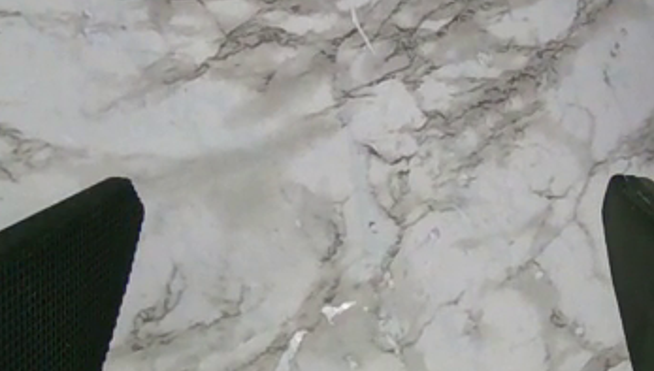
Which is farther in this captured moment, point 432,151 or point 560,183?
point 560,183

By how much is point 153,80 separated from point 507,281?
216 mm

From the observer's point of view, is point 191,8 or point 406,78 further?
point 406,78

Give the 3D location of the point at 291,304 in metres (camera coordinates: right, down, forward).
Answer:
(-0.015, 0.052, 0.376)

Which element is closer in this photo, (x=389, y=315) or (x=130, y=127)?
(x=130, y=127)

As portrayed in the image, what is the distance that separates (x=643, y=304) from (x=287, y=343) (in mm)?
262

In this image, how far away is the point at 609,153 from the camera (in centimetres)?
48.6

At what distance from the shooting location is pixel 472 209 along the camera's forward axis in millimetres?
430

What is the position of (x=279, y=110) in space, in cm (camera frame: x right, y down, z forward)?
(-2.1, -3.5, 37.4)

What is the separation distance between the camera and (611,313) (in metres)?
0.48

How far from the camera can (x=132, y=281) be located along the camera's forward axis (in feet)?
1.12

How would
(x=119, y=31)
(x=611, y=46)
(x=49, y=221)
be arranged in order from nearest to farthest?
(x=49, y=221)
(x=119, y=31)
(x=611, y=46)

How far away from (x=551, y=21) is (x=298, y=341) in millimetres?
235

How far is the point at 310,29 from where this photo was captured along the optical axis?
38.4 centimetres

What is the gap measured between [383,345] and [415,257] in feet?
0.15

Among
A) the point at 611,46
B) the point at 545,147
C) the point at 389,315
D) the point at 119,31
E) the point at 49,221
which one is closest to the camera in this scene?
the point at 49,221

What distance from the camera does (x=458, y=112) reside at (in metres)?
0.43

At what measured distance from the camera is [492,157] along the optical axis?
43.8 cm

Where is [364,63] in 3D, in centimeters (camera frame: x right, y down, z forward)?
(1.9, -6.0, 39.8)

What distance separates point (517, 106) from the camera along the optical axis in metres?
0.45

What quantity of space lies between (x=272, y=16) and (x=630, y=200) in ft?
0.87

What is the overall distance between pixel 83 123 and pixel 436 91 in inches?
7.00

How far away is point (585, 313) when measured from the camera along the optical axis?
47.0 cm
